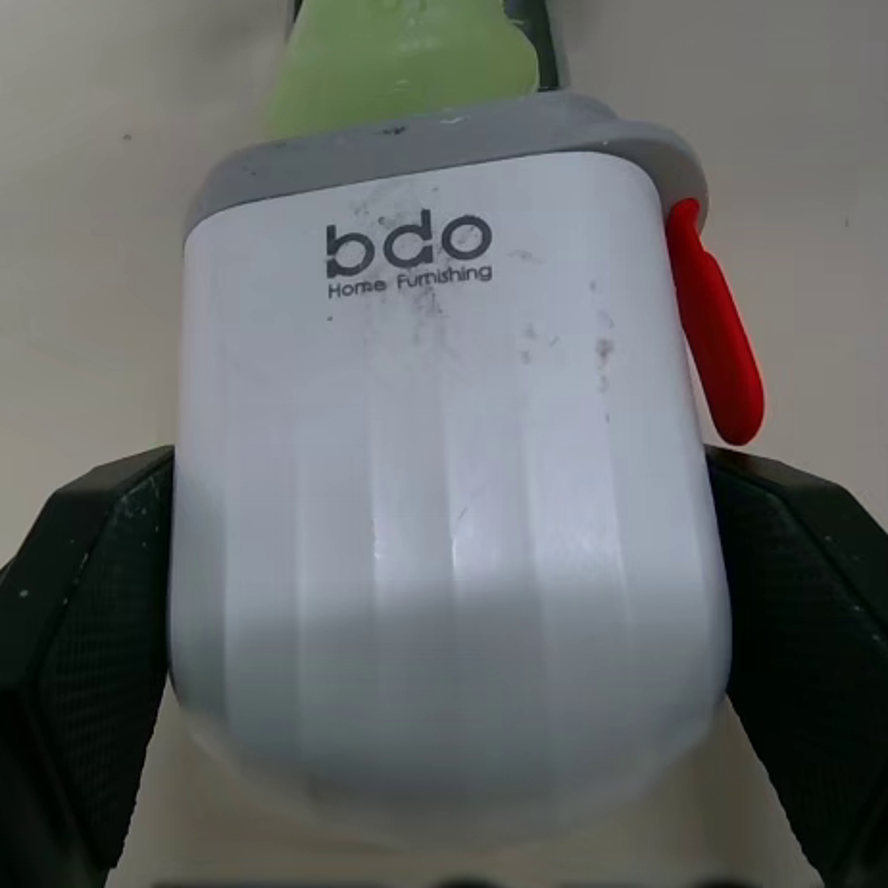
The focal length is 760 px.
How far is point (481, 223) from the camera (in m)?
0.083
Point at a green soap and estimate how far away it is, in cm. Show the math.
Position in the image: (391, 41)
Edge pixels: (287, 54), (505, 15)
Span in pixels = sqrt((505 - 287)^2 + (54 - 15)^2) = 221 px
Actual span: about 3.4 cm
Depth = focal length * actual span / span in pixels = 760 * 3.4 / 221 = 11.7 cm
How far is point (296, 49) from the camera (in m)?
0.119
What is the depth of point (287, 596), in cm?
7.1
